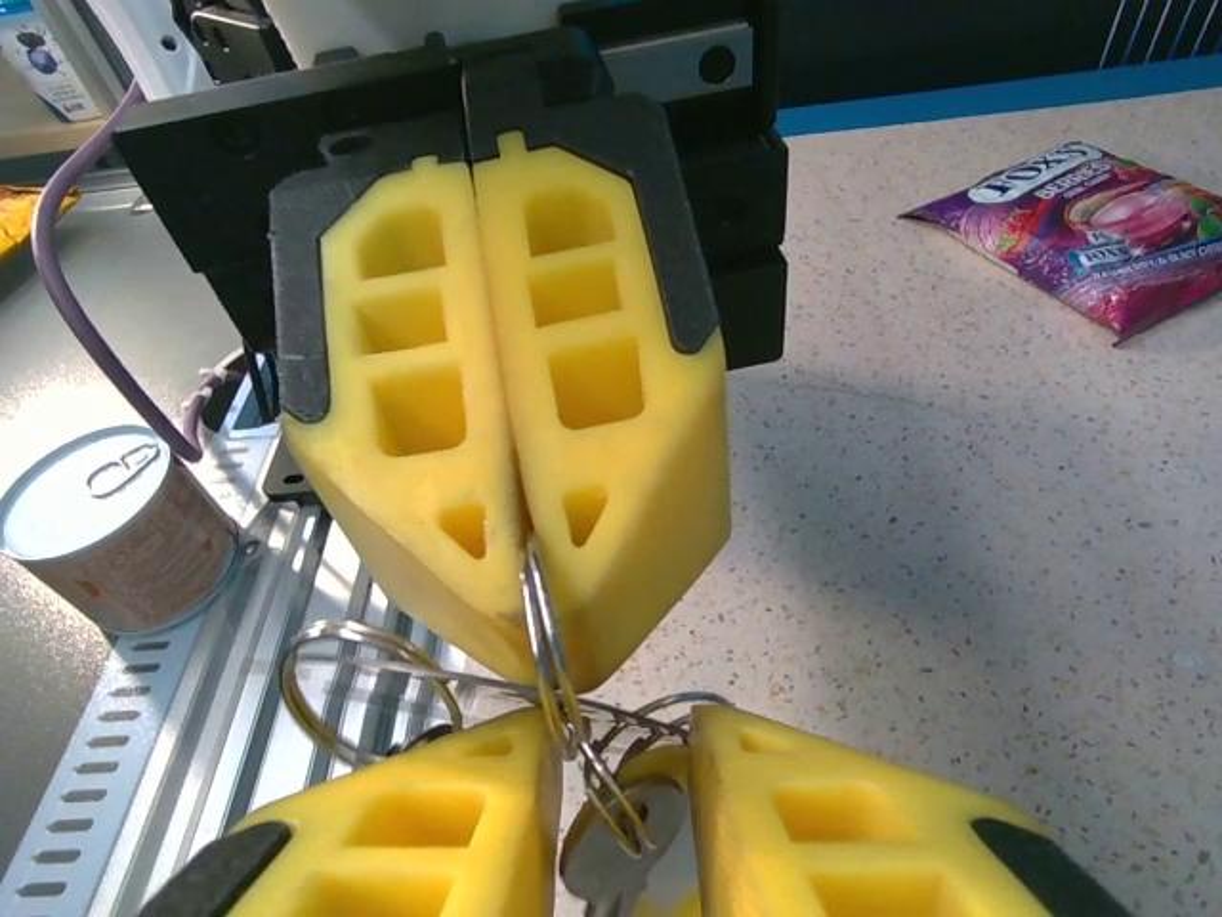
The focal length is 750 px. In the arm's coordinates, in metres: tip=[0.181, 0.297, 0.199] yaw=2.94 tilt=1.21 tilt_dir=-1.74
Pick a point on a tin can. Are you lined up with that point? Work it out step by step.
Tin can: at (115, 526)
Spot straight below the gripper: (624, 743)
Error right in the picture ≈ -0.215 m
Error up in the picture ≈ 0.150 m
Picture right, in the arm's axes = (cos(yaw), sin(yaw)) = (cos(2.94), sin(2.94)) = (-0.980, 0.200)
Picture up, in the arm's axes = (-sin(yaw), cos(yaw)) = (-0.200, -0.980)
Move = error right × picture right + error up × picture up = -0.215 × (-0.980, 0.200) + 0.150 × (-0.200, -0.980) = (0.181, -0.190) m
Goal = tip + move = (0.181, 0.297) + (0.181, -0.190) = (0.362, 0.107) m
Length of the move = √(0.181² + (-0.190)²) = 0.262 m
Lined up (within 0.02 m)? 0.262 ≥ 0.02, so no
